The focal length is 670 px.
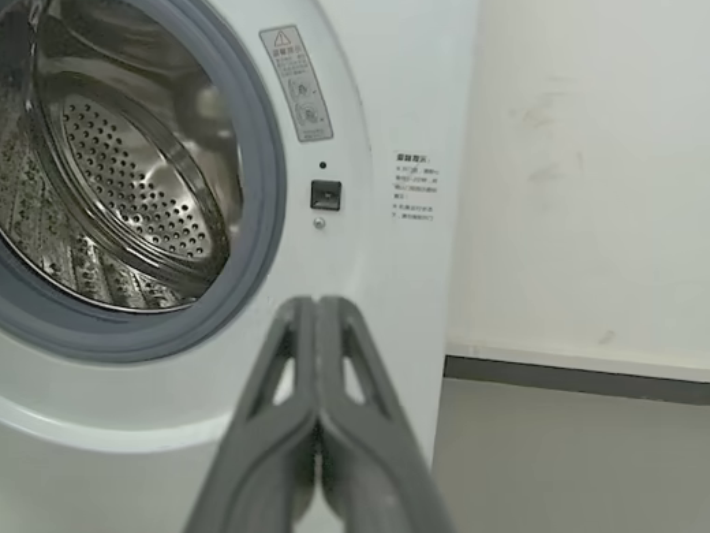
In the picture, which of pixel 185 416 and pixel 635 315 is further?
pixel 635 315

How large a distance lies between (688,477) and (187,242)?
777 mm

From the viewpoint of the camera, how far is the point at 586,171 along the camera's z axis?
1.032m

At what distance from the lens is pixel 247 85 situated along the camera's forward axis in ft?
1.559

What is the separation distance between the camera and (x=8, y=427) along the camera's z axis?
597mm

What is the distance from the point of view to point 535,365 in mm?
1160

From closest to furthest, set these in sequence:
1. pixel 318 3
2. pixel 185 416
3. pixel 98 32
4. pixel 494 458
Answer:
pixel 318 3
pixel 185 416
pixel 98 32
pixel 494 458

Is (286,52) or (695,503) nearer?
(286,52)

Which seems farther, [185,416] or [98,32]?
[98,32]

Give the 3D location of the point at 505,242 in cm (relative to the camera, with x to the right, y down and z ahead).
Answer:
(23.4, -3.7, 109.0)

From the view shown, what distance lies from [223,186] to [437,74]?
19.97 inches

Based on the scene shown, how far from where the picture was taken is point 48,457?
23.72 inches

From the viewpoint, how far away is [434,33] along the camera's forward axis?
429 millimetres

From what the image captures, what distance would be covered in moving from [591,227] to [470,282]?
7.95 inches

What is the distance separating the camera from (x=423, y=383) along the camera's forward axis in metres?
0.522

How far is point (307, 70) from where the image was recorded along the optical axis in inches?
18.34

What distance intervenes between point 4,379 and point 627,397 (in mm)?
961

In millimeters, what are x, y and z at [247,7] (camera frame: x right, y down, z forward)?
(-74, -175, 456)

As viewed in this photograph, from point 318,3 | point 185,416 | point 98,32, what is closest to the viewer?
point 318,3

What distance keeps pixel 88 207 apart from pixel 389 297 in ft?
1.926

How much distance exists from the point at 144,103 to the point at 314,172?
0.477m

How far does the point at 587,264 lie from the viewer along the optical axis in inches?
42.68

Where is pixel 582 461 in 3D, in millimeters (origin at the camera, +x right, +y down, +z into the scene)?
(326, 282, 995)
